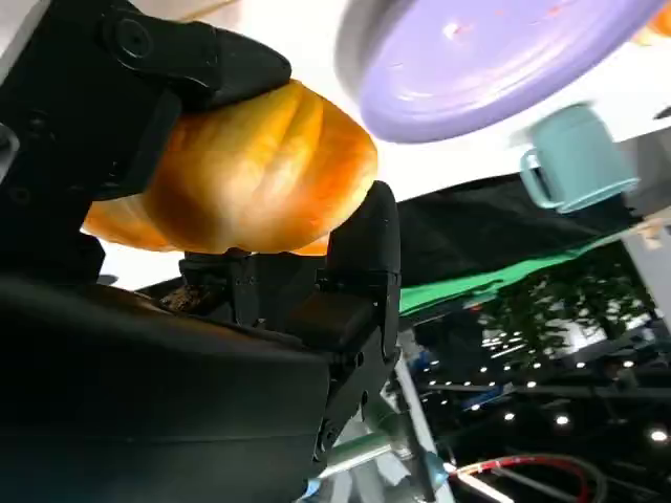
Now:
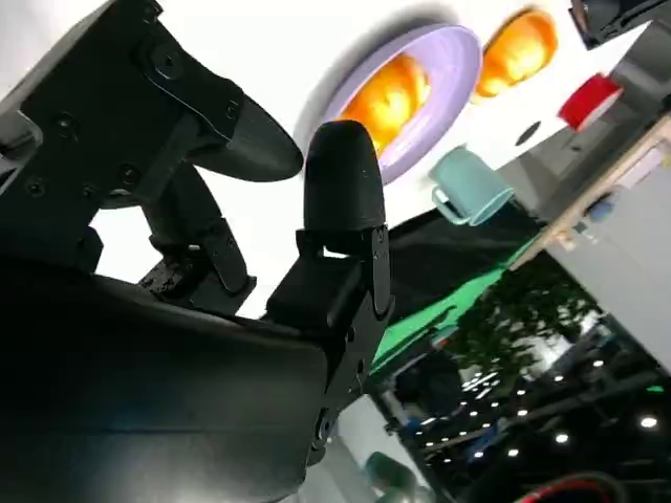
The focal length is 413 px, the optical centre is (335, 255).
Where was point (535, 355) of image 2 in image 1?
[566, 339]
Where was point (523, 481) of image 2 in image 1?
[509, 444]
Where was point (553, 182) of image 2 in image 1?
[664, 169]
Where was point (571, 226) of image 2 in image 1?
[664, 225]
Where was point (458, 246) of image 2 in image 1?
[528, 218]
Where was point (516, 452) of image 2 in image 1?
[512, 417]
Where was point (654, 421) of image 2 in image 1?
[664, 437]
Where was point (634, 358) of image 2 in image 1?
[668, 372]
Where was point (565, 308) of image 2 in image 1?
[617, 304]
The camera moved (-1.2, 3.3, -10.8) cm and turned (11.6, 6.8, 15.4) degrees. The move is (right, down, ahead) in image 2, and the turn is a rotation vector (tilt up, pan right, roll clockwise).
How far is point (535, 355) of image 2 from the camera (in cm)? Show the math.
Same point in image 1: (566, 339)
Lens distortion: small
Without the rotation = (566, 339) rotated by (-11.6, -6.8, -15.4) degrees = (539, 363)
Disparity in y = 363 - 355 = 8 px, too small to triangulate
Depth ~ 424.4 cm
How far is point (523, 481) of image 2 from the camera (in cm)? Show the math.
Same point in image 1: (509, 444)
Lens distortion: small
Without the rotation = (509, 444) rotated by (-11.6, -6.8, -15.4) degrees = (526, 490)
Disparity in y = 490 - 481 = 9 px, too small to triangulate
Depth ~ 476.8 cm
